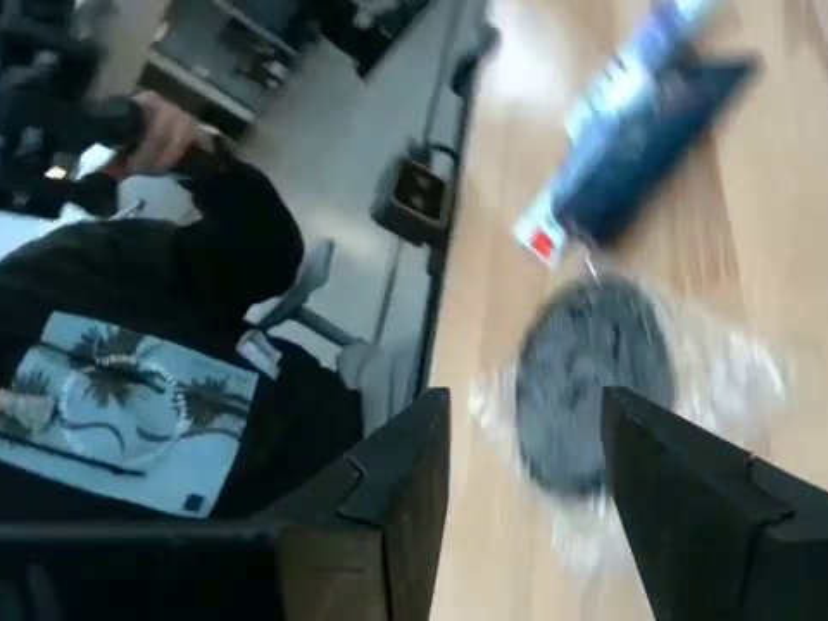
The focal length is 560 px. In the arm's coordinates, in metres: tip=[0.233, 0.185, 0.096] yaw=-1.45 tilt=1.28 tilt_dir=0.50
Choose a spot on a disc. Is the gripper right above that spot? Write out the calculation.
Disc: at (594, 373)
Spot straight below the gripper: (784, 531)
Offset right in the image ≈ -0.050 m
Offset up in the image ≈ 0.080 m
Image right, in the arm's axes = (cos(yaw), sin(yaw)) = (cos(-1.45), sin(-1.45)) = (0.121, -0.993)
Image up, in the arm's axes = (-sin(yaw), cos(yaw)) = (0.993, 0.121)
Move = offset right · image right + offset up · image up = -0.050 · (0.121, -0.993) + 0.080 · (0.993, 0.121) = (0.073, 0.059) m
Goal = tip + move = (0.233, 0.185) + (0.073, 0.059) = (0.306, 0.244) m
Distance to move = √(0.073² + 0.059²) = 0.094 m
Lined up (within 0.02 m)? 0.094 ≥ 0.02, so no
